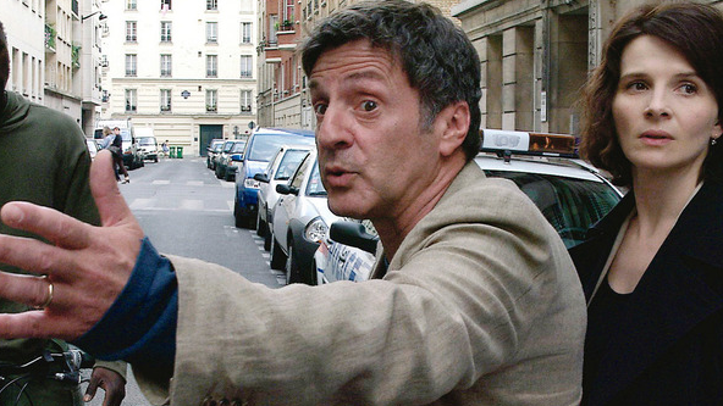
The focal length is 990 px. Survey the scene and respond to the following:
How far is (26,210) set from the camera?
1.05 m

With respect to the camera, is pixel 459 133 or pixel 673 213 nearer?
pixel 459 133

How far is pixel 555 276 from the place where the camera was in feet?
4.77

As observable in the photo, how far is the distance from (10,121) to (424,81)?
1.52 m

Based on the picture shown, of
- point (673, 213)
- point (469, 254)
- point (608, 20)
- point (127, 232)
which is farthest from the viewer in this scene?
point (608, 20)

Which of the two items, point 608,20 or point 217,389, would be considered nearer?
point 217,389

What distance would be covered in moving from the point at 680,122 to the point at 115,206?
1421mm

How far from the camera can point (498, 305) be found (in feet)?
4.38

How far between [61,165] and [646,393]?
5.81 feet

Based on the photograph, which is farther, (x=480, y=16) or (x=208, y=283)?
(x=480, y=16)

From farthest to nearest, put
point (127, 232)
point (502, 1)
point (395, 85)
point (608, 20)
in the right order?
1. point (502, 1)
2. point (608, 20)
3. point (395, 85)
4. point (127, 232)

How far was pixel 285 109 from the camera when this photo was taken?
64242 mm

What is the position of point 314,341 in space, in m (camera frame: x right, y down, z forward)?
(-0.06, 0.17, 1.18)

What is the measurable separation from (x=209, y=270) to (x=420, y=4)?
89cm

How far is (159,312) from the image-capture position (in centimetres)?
115

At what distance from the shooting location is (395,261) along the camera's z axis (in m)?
1.61

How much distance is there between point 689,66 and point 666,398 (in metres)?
0.75

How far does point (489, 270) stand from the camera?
1.34 m

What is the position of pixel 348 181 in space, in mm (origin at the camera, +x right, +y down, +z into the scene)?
(-23, -39, 1749)

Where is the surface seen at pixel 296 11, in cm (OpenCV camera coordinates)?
(-413, -1212, 6277)

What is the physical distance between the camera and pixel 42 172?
2.81 metres

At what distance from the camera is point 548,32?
18699 mm

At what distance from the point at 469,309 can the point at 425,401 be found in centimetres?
13
